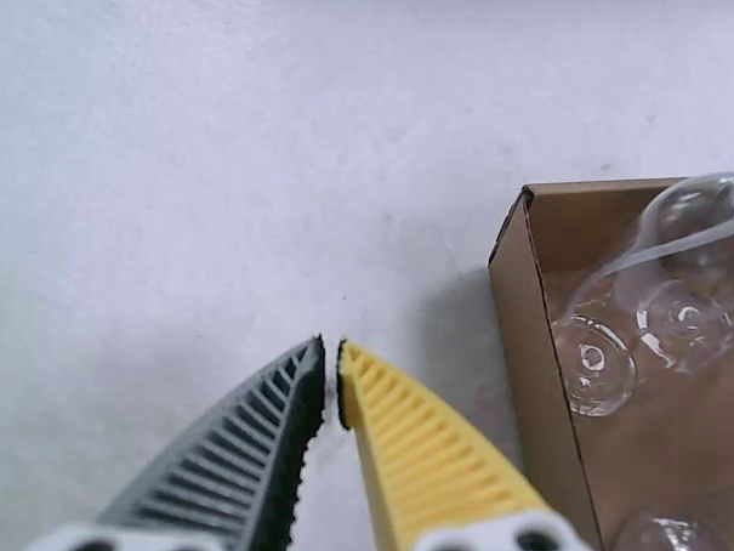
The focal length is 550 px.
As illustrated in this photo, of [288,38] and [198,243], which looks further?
[288,38]

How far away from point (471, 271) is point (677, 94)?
14.9 centimetres

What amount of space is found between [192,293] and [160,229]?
3.2 cm

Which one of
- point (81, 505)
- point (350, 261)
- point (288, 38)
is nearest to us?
point (81, 505)

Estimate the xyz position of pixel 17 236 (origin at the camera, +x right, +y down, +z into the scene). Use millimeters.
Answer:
(-135, -15, 213)

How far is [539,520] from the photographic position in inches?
3.12

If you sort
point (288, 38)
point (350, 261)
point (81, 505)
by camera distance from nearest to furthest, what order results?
point (81, 505) → point (350, 261) → point (288, 38)

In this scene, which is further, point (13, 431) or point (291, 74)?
point (291, 74)

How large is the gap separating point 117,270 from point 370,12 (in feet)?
0.601

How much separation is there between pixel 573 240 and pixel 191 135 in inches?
6.50

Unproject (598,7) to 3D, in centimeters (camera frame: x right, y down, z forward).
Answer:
(12.5, -14.5, 29.6)

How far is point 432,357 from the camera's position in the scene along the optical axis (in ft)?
0.646

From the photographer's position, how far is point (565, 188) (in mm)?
172

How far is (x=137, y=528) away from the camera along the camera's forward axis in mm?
77

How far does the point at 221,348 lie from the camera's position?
19.5 cm

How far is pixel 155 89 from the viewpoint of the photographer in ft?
0.831

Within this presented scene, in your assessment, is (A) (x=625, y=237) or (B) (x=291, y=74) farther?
(B) (x=291, y=74)

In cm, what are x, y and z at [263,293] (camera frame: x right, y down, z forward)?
(-3.9, 0.7, 20.6)

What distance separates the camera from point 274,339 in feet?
0.648

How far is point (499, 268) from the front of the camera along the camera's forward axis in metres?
0.200

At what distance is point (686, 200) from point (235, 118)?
0.187 meters

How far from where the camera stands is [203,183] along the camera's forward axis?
0.751 feet

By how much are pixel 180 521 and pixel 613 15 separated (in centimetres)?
31.8
